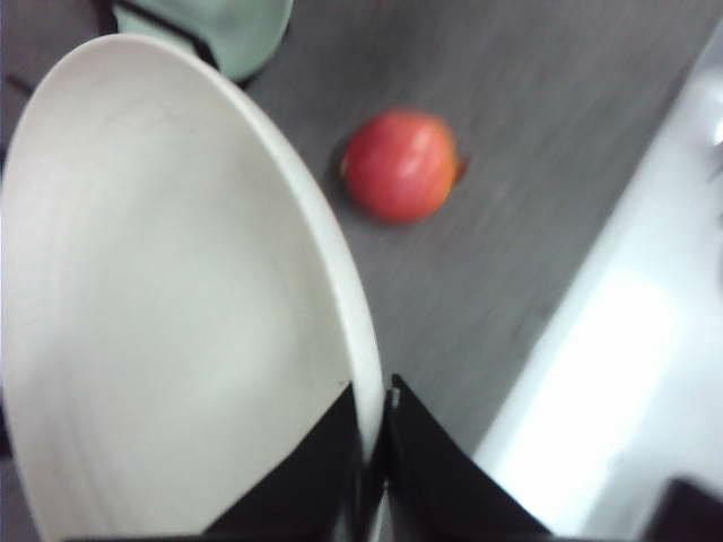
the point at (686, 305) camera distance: 0.390 m
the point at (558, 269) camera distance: 0.398 m
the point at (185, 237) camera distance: 0.173 m
